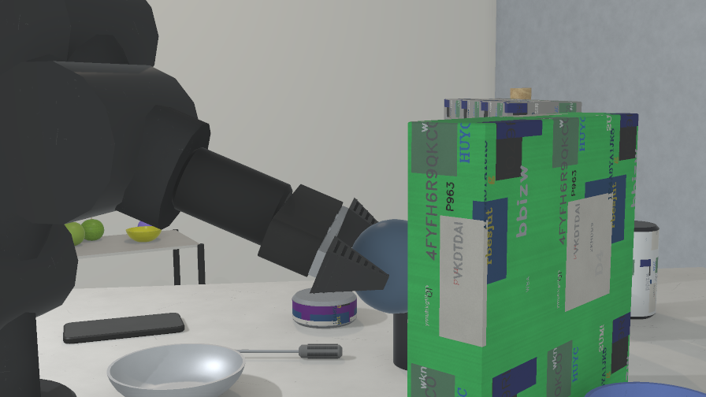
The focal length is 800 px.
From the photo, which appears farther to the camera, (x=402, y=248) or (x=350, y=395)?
(x=350, y=395)

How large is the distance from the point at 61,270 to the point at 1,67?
0.198 m

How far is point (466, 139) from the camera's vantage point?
1.438 ft

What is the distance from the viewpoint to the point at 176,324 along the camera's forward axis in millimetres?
1021

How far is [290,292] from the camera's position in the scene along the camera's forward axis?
1206 mm

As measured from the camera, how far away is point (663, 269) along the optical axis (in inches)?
52.55

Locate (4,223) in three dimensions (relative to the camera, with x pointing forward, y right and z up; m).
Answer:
(0.627, -0.272, -0.019)

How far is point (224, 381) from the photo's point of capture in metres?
0.759

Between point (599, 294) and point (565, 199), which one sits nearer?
point (565, 199)

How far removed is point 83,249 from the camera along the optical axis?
2430 millimetres

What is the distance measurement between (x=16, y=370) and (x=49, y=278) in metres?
0.079

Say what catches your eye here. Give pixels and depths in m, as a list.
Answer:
- phone (122, 328): 1.006 m
- bowl (176, 371): 0.846 m
- screwdriver (308, 351): 0.905 m
- can (324, 309): 1.017 m

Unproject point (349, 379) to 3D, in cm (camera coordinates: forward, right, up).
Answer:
(84.6, -0.4, -19.0)

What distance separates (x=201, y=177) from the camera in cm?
55.0

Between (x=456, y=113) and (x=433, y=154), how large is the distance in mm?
312

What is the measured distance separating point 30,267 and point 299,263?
0.876ft

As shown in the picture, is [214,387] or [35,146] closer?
[35,146]

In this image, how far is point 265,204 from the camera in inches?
21.63
